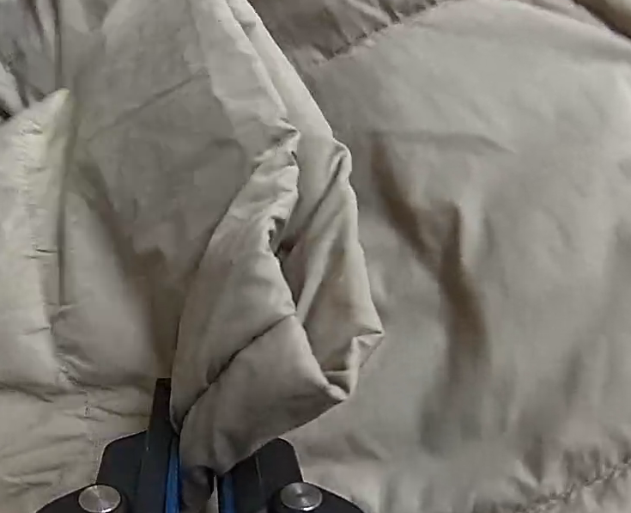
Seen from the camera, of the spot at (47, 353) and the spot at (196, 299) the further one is the spot at (47, 353).
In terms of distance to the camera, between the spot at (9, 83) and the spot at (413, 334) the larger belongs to the spot at (9, 83).
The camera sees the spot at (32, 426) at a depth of 12.2 centimeters.
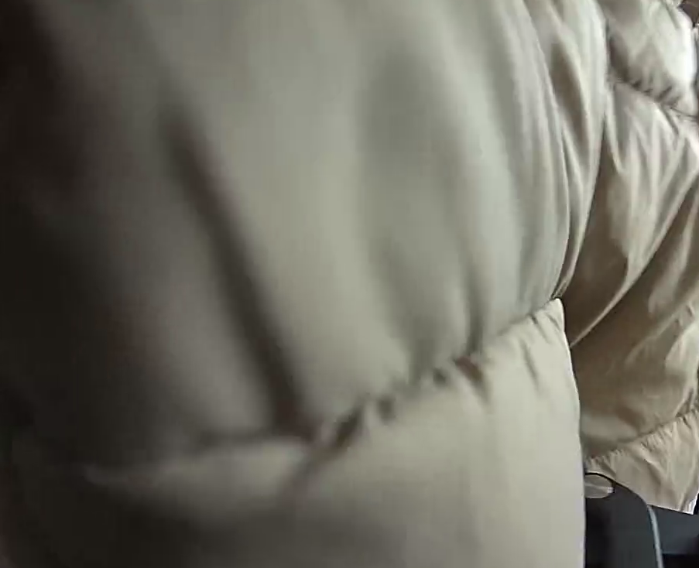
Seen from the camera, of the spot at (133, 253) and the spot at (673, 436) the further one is the spot at (673, 436).
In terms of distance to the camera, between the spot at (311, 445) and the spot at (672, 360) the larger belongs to the spot at (672, 360).
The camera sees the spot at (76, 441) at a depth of 4.2 centimeters.
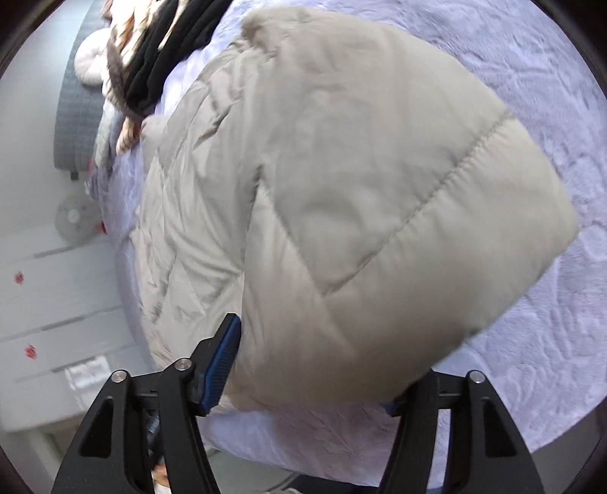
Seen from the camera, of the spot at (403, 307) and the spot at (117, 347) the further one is the spot at (117, 347).
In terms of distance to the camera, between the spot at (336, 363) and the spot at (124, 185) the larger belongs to the spot at (124, 185).
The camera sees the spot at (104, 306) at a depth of 148.7 centimeters.
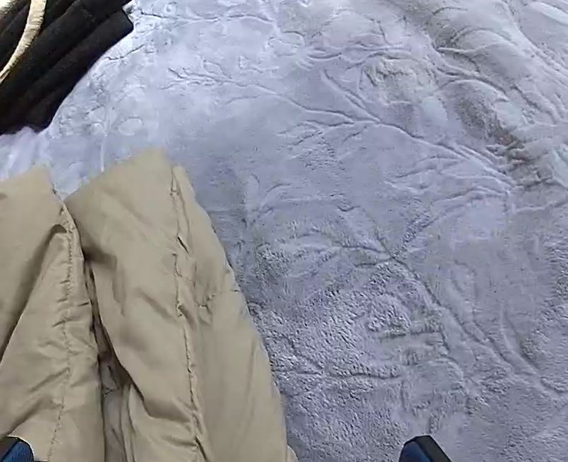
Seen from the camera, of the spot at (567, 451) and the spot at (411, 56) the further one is the spot at (411, 56).
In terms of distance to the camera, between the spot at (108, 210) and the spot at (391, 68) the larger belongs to the spot at (391, 68).
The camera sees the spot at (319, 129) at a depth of 22.9 centimeters.
